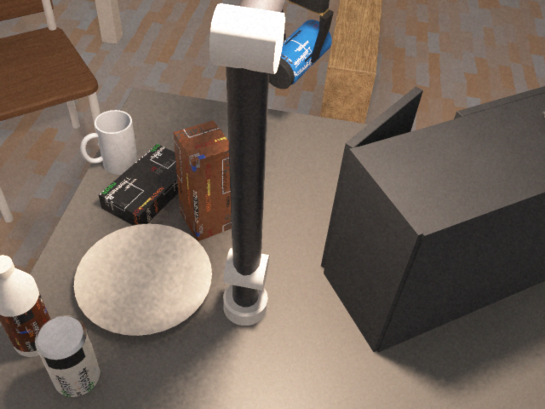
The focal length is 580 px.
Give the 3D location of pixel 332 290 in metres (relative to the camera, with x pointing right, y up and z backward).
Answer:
(0.102, -0.147, -0.996)

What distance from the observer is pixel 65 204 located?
7.091ft

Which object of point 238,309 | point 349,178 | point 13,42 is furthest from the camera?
point 13,42

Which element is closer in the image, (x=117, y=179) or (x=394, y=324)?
(x=394, y=324)

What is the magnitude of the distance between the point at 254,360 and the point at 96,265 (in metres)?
0.314

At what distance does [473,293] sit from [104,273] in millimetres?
603

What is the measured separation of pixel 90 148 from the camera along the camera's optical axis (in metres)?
2.368

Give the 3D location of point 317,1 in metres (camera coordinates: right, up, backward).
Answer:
(0.076, 0.344, -0.990)

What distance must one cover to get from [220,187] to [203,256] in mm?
125

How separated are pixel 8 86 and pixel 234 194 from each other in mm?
1462

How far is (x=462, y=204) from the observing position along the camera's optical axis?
74.7 centimetres

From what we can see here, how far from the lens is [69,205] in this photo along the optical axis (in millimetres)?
1090

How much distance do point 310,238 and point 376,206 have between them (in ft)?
1.000

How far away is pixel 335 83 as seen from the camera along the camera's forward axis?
7.968 ft

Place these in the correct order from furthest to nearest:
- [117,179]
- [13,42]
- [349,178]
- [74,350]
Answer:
1. [13,42]
2. [117,179]
3. [349,178]
4. [74,350]

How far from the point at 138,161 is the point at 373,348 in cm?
55.7

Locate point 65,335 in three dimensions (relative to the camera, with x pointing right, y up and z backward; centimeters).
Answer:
(-27.5, -17.4, -77.7)

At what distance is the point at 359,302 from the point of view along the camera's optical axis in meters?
0.917

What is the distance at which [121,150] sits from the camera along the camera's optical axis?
1.108 metres

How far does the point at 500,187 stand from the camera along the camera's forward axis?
0.773m

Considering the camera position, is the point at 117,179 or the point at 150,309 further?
the point at 117,179

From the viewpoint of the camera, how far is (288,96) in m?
2.676

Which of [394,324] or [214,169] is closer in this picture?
[394,324]
